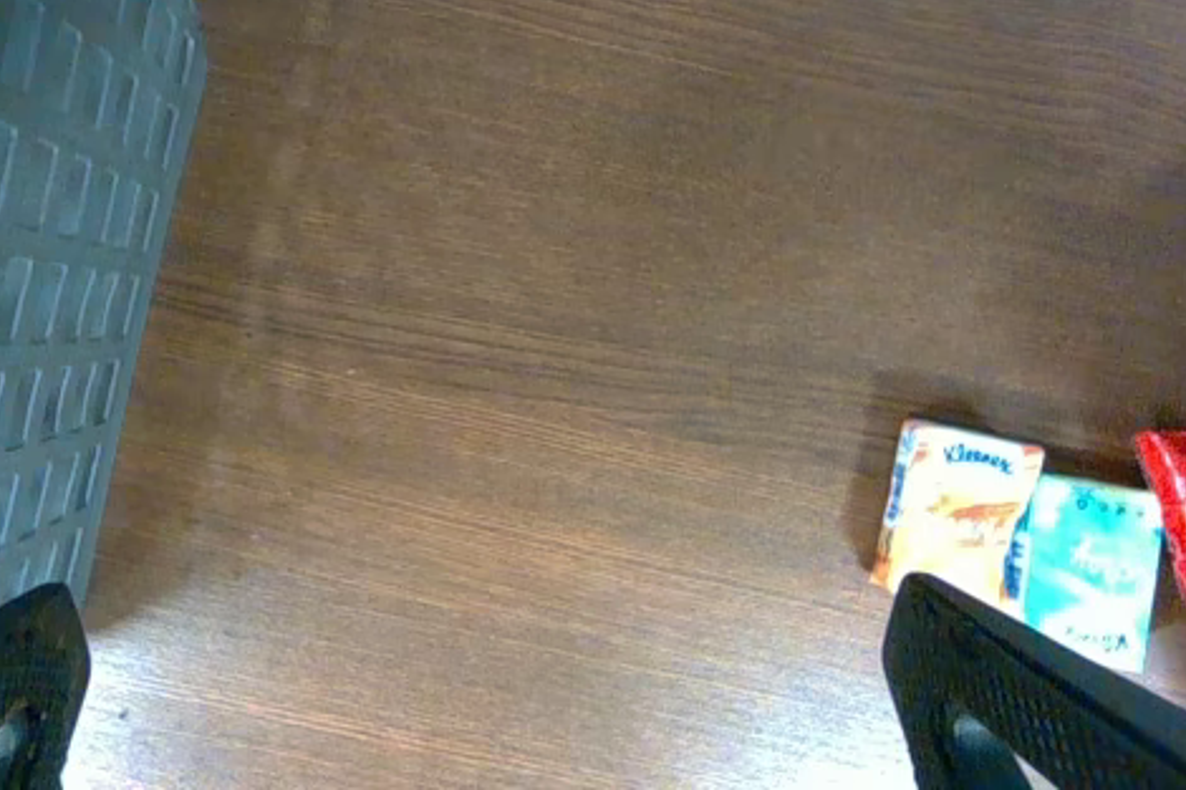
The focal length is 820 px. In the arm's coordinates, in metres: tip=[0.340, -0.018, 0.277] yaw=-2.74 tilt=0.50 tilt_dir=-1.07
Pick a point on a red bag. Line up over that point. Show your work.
Red bag: at (1182, 453)
Where the gripper would land: (521, 435)
Gap right in the picture ≈ 0.280 m
Gap up in the picture ≈ -0.001 m
Picture right, in the arm's axes = (cos(yaw), sin(yaw)) = (cos(-2.74), sin(-2.74)) = (-0.920, -0.391)
Picture up, in the arm's axes = (-sin(yaw), cos(yaw)) = (0.391, -0.920)
Move = gap right · picture right + gap up · picture up = 0.280 · (-0.920, -0.391) + (-0.001) · (0.391, -0.920) = (-0.258, -0.109) m
Target = tip + move = (0.340, -0.018) + (-0.258, -0.109) = (0.082, -0.127) m
Length of the move = √((-0.258)² + (-0.109)²) = 0.280 m
Lined up to begin with (within 0.02 m)? 0.280 ≥ 0.02, so no
